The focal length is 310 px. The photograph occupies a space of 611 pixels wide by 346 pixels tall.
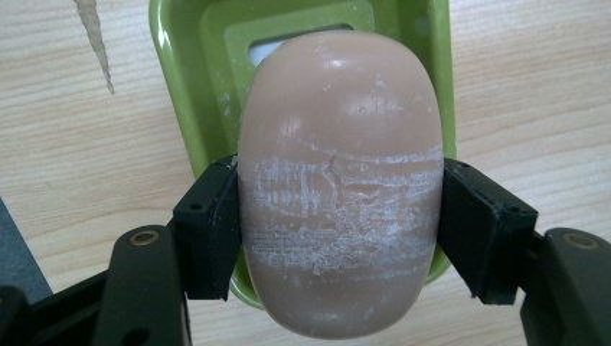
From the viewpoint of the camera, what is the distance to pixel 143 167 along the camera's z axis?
0.478 feet

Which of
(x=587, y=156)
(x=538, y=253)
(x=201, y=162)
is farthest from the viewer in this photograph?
(x=587, y=156)

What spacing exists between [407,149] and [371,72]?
0.061 feet

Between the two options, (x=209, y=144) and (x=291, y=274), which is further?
(x=209, y=144)

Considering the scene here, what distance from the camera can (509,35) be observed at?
13.0cm

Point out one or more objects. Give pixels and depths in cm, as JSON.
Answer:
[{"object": "green soap dish", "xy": [179, 87], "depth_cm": 10.1}]

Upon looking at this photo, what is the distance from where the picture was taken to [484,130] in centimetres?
14.1

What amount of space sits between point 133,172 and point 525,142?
0.183 meters

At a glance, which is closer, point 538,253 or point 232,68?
point 538,253

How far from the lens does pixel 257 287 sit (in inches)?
3.26

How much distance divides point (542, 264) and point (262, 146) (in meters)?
0.062

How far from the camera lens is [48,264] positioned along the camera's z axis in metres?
0.160

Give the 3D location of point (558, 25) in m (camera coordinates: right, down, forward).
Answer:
(0.105, -0.062, 0.129)

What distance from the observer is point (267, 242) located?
75mm

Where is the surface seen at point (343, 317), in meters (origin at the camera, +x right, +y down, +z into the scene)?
(0.009, 0.036, 0.078)

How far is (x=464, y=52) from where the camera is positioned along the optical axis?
0.434 feet

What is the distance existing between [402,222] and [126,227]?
13.9 centimetres

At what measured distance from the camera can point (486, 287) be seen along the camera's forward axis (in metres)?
0.069
